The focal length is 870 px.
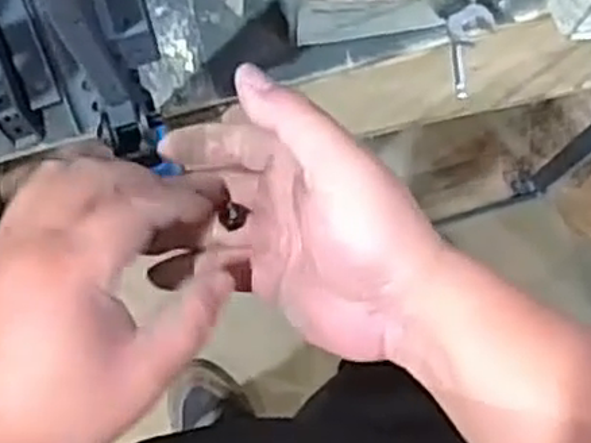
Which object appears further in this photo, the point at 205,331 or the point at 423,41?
the point at 423,41

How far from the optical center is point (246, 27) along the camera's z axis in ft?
1.938

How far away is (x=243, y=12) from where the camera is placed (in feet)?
1.937

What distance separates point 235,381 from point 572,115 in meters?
0.659

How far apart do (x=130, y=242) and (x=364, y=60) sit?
0.273 meters

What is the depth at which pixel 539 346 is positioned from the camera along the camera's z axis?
350 mm

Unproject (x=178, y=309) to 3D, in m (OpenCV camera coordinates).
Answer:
(-0.051, 0.039, 0.391)

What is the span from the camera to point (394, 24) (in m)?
0.575

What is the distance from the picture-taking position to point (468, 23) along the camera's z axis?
1.589 ft

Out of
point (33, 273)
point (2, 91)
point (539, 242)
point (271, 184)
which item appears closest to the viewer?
point (33, 273)

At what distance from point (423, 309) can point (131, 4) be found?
186 millimetres

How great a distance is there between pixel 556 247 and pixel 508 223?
3.57 inches

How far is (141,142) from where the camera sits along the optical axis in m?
0.458

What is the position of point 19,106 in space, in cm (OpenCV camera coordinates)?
(-17.5, -7.4, 56.4)

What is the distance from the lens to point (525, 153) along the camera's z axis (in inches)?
53.66

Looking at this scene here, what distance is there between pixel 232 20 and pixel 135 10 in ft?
0.670

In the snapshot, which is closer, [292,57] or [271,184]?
[271,184]

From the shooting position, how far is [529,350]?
351 millimetres

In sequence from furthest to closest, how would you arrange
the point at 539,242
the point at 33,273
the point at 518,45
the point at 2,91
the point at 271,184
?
1. the point at 539,242
2. the point at 518,45
3. the point at 2,91
4. the point at 271,184
5. the point at 33,273

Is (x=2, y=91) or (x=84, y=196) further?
(x=2, y=91)

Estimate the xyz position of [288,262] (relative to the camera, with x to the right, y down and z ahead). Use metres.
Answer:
(-0.003, 0.020, 0.424)

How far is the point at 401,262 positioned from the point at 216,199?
4.64 inches

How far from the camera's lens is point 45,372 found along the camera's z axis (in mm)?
359
